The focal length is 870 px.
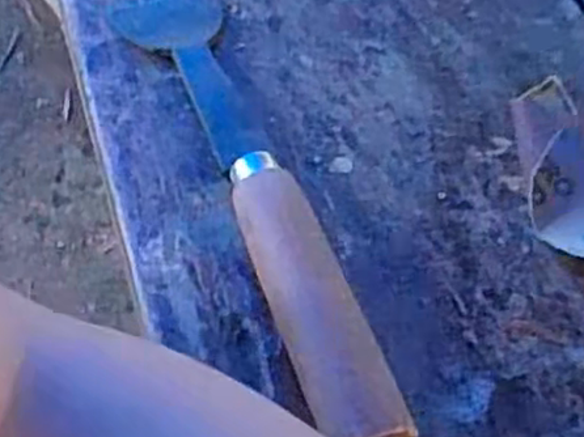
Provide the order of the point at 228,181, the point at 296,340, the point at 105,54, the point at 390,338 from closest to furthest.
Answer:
1. the point at 296,340
2. the point at 390,338
3. the point at 228,181
4. the point at 105,54

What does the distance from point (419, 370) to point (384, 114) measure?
0.133 meters

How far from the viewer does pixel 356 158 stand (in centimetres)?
40.0

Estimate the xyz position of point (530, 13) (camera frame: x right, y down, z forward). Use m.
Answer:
(0.126, -0.108, 0.459)

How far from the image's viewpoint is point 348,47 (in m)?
0.439

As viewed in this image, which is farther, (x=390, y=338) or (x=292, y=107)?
(x=292, y=107)

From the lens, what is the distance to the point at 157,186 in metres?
0.383

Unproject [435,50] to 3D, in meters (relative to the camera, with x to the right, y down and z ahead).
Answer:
(0.073, -0.086, 0.442)

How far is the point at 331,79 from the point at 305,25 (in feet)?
0.130

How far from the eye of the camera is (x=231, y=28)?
43.8cm

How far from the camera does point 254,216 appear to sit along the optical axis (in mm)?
348

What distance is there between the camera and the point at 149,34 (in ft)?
1.415

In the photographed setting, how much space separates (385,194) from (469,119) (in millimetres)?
63

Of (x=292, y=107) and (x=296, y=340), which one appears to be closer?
(x=296, y=340)

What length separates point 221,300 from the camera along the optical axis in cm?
35.7

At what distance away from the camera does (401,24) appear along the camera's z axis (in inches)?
17.78

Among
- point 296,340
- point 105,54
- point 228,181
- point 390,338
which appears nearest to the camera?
point 296,340

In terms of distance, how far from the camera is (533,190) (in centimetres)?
39.1

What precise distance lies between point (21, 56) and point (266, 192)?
110.6 cm

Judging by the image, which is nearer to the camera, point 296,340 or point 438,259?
point 296,340

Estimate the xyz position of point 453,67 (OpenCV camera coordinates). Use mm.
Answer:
(81, -76, 437)

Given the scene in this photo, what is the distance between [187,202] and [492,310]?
0.138m
